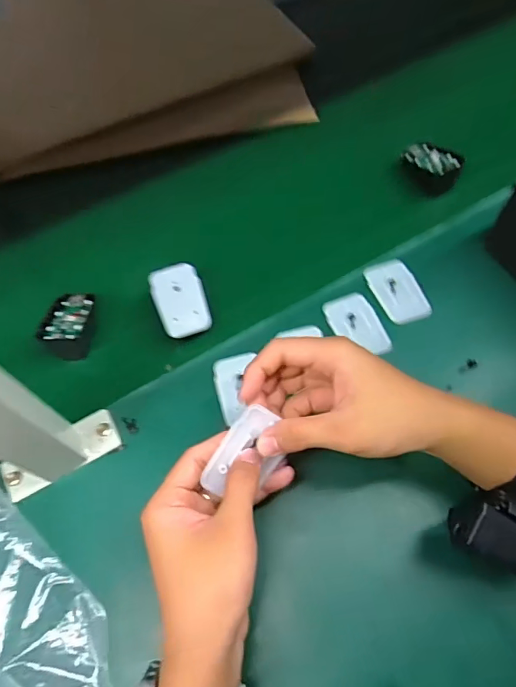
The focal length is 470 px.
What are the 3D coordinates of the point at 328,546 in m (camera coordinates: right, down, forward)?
(0.056, 0.162, 0.376)

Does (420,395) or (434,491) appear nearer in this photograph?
(420,395)

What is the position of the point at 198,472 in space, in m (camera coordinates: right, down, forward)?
(-0.041, 0.088, 0.320)

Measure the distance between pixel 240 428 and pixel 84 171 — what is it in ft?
1.934

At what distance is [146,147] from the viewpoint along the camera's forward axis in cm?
64.5

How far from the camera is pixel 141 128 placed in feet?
2.093

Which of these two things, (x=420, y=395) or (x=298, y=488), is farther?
(x=298, y=488)

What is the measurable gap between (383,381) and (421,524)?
13.5 centimetres

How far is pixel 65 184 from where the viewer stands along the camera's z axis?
29.16 inches

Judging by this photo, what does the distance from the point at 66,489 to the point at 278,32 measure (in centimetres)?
68.3

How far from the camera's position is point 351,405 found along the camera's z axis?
0.309 meters

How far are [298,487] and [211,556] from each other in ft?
0.440

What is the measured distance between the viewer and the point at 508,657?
0.325m

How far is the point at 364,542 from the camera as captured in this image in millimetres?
373

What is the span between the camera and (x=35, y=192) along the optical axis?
73.5 cm

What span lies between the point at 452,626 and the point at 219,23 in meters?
0.810

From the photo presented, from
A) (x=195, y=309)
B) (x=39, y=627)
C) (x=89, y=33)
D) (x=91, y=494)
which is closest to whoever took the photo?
(x=39, y=627)

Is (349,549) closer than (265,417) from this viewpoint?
No

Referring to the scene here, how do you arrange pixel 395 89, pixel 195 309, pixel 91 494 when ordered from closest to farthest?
pixel 91 494 → pixel 195 309 → pixel 395 89

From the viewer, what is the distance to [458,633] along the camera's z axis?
13.17 inches

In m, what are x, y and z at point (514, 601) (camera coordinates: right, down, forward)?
(0.185, 0.187, 0.340)

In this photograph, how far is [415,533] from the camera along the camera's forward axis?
1.203 ft

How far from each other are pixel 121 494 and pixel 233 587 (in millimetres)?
169
